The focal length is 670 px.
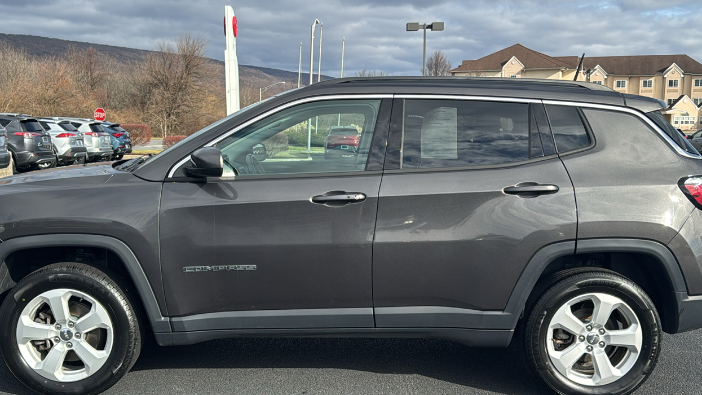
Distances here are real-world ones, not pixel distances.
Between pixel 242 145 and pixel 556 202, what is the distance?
180 cm

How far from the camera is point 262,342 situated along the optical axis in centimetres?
479

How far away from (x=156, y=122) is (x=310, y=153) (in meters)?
52.9

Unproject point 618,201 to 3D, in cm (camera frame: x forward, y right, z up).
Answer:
(371, 147, -2)

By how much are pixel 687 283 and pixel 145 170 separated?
3.13 m

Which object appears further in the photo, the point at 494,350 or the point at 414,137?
the point at 494,350

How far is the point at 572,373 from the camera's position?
12.5 ft

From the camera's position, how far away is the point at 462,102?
3.90 m

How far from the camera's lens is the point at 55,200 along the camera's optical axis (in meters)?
3.65

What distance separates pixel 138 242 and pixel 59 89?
41751 mm

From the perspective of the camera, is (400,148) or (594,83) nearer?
(400,148)

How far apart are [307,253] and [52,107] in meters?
40.5

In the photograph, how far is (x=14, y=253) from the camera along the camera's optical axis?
3.78 metres

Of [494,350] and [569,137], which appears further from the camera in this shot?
[494,350]

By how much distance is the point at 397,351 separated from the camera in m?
4.64

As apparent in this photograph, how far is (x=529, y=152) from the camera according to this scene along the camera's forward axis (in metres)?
3.82

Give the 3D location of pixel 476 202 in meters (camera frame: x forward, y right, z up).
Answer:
(3.67, 0.69, -0.03)

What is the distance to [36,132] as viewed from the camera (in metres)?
19.5

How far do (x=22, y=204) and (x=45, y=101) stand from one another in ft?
130

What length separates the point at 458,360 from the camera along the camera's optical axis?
4503 millimetres

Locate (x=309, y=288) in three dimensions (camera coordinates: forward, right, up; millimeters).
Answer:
(3679, -229, -506)
